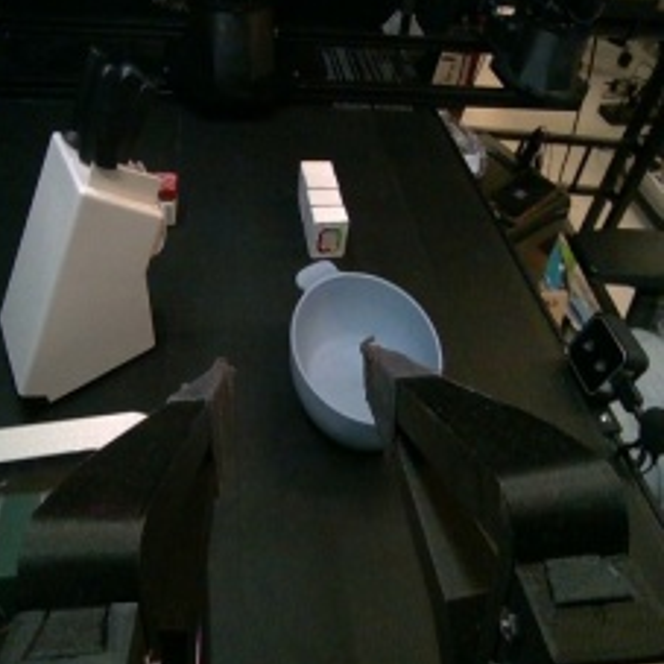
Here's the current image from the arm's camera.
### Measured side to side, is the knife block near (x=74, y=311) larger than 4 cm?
yes

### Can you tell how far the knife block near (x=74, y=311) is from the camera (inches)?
The depth is 13.1 in.

